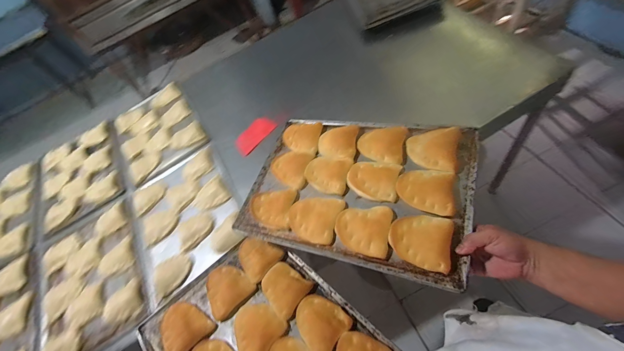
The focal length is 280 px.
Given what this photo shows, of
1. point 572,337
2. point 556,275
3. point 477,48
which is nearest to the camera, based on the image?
point 572,337

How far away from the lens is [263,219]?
58.5cm

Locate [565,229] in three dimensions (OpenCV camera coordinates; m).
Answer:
(1.258, 0.269, 1.385)

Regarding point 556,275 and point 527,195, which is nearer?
point 556,275

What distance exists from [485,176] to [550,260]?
4.244 ft

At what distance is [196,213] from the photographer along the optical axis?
0.894 m

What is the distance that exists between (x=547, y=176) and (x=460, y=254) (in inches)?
56.35

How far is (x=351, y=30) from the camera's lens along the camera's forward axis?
126.1cm

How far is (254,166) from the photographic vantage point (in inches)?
36.66

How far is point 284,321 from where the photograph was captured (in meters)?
0.540

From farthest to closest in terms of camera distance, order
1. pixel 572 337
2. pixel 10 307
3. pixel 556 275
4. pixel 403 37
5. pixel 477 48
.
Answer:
pixel 403 37 > pixel 477 48 > pixel 10 307 > pixel 556 275 > pixel 572 337

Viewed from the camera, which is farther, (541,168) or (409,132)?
(541,168)

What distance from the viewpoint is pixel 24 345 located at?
32.07 inches

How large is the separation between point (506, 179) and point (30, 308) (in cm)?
206.2

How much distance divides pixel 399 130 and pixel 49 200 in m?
1.297

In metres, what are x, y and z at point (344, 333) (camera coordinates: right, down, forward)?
(0.059, 0.284, 0.501)

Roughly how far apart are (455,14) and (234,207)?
1.090 m

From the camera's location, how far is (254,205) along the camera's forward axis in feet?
1.953

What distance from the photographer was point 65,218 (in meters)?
1.003

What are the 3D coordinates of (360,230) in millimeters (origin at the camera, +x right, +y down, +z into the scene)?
(87, 99, 503)

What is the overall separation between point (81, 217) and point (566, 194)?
2.143 metres

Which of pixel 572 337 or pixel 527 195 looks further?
pixel 527 195

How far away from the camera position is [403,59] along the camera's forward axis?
1277 millimetres
